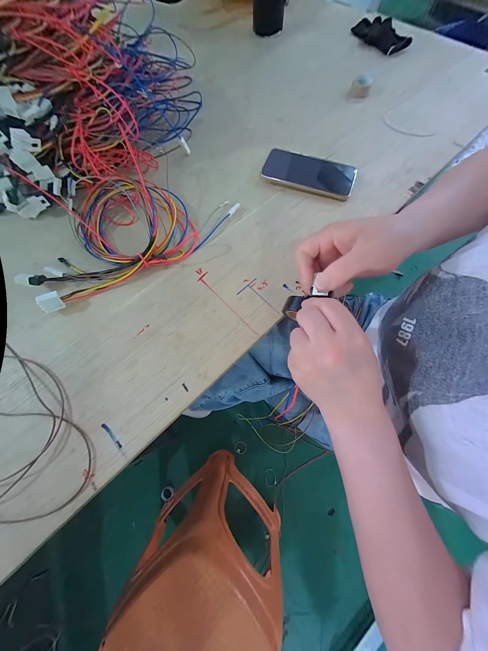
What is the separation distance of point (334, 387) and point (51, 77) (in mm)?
566

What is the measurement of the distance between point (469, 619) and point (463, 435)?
113mm

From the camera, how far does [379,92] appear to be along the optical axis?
45.5cm

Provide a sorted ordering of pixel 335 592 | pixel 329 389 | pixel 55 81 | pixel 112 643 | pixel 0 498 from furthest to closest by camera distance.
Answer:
pixel 335 592, pixel 112 643, pixel 55 81, pixel 0 498, pixel 329 389

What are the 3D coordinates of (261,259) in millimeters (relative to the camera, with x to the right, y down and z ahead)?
(28, -105, 325)

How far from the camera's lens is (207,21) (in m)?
0.595

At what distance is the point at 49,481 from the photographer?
0.765 feet

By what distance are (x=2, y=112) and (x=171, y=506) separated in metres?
0.988

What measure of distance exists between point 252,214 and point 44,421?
417mm

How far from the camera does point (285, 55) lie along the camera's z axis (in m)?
0.525

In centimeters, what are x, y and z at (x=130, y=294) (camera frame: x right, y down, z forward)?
(-17.0, -4.6, 30.8)

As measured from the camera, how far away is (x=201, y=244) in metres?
0.336

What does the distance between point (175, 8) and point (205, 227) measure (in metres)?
0.728

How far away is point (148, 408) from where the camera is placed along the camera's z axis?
10.14 inches

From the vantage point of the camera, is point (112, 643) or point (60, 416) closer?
point (60, 416)

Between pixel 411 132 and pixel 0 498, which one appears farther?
pixel 411 132

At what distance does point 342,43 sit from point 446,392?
0.892 metres

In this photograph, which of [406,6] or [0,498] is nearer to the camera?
[0,498]

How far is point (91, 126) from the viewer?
1.114 feet

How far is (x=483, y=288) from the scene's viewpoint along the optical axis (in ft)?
0.574

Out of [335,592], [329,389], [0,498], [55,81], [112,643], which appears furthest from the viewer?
[335,592]

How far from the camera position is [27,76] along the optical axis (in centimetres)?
29.6

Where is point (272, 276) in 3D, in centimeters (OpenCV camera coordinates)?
(4.4, -7.5, 31.5)
